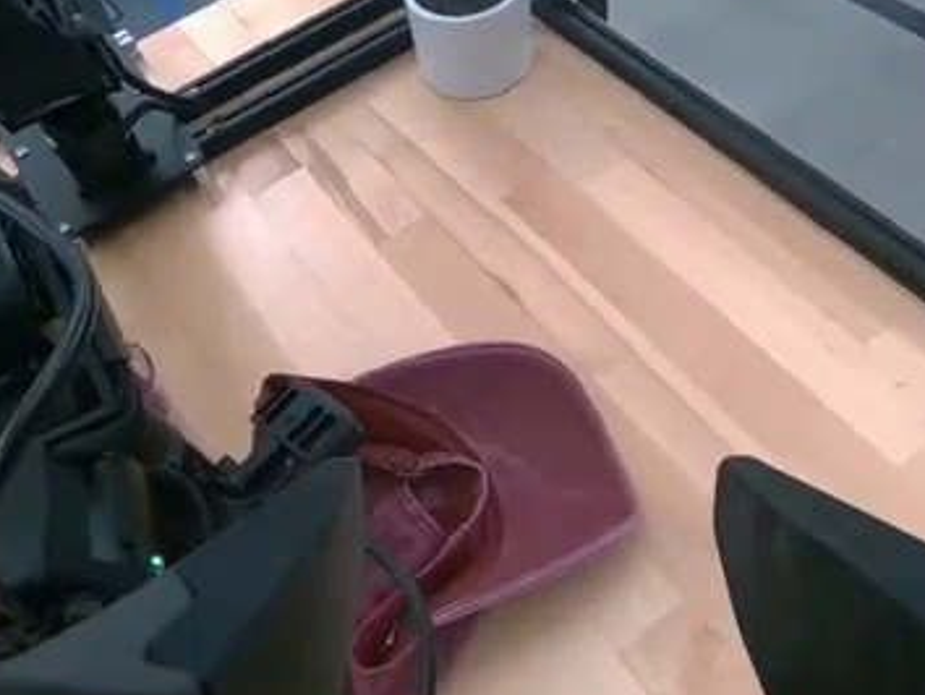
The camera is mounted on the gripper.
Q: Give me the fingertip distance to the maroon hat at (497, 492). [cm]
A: ~37.7 cm
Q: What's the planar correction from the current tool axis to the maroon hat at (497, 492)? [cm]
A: right 0.3 cm and down 18.2 cm
